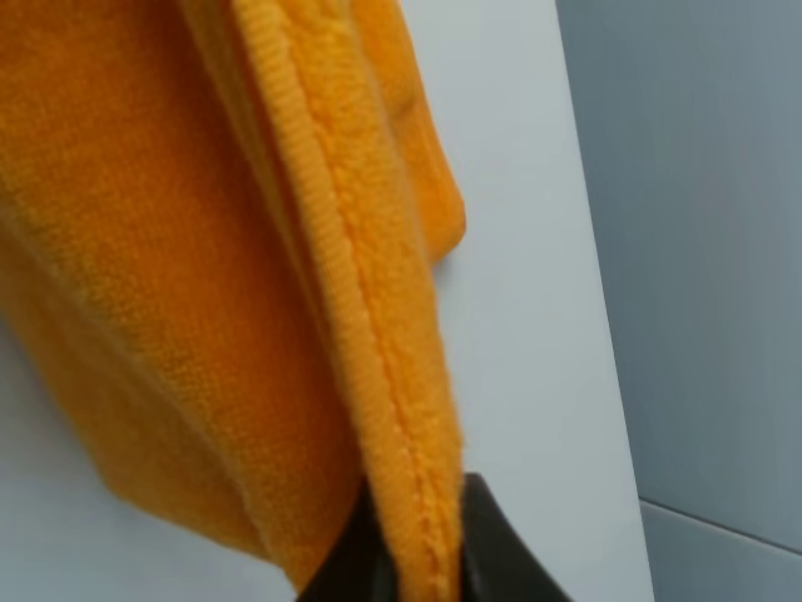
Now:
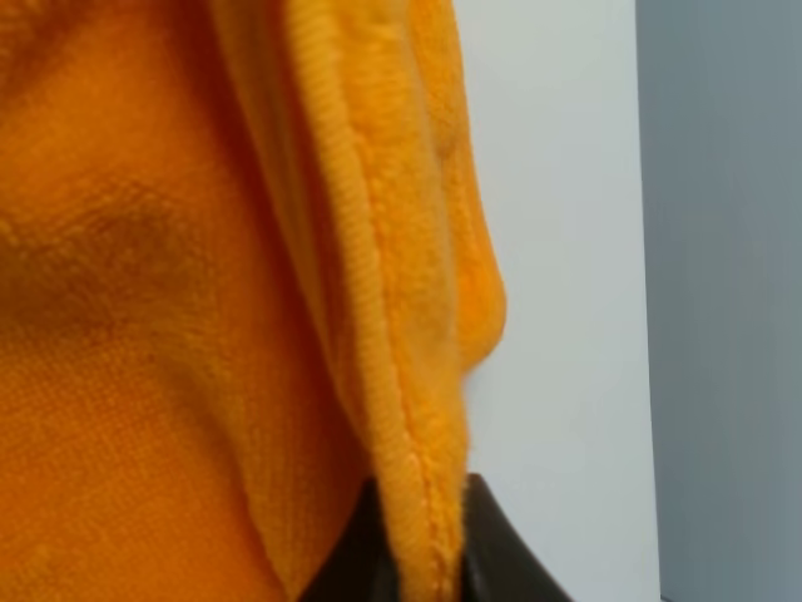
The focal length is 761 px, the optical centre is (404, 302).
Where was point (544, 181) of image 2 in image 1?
[498, 110]
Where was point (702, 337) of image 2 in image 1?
[670, 257]
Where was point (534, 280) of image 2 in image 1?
[498, 186]
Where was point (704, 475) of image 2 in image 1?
[686, 379]
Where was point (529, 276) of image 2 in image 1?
[494, 183]
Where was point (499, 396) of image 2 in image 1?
[479, 276]
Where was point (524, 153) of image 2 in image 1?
[480, 89]
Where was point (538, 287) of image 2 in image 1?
[502, 192]
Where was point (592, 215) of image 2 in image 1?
[541, 137]
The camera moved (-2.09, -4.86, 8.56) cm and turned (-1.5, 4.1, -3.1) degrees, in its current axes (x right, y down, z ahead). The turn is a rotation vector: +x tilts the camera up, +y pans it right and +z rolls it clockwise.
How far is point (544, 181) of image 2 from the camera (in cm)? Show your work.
In image 1: (498, 110)
Lens distortion: small
Without the rotation = (498, 110) rotated by (1.5, -4.1, 3.1) degrees = (454, 94)
Disparity in x = 454 − 544 = -90 px
Pixels from centre = 454 − 404 = 50 px
Depth = (focal length × move right − pixels from centre × move ahead) ÷ disparity = (761 × (-2.09) − 50 × 8.56) ÷ (-90) = (-1590.49 − 428) ÷ (-90) = -2018.49 ÷ (-90) = 22.4 cm
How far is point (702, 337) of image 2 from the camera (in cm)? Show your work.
In image 1: (670, 257)
Lens distortion: small
Without the rotation = (670, 257) rotated by (1.5, -4.1, 3.1) degrees = (613, 251)
Disparity in x = 613 − 702 = -89 px
Pixels from centre = 613 − 404 = 209 px
Depth = (focal length × move right − pixels from centre × move ahead) ÷ disparity = (761 × (-2.09) − 209 × 8.56) ÷ (-89) = (-1590.49 − 1789.04) ÷ (-89) = -3379.53 ÷ (-89) = 38.0 cm
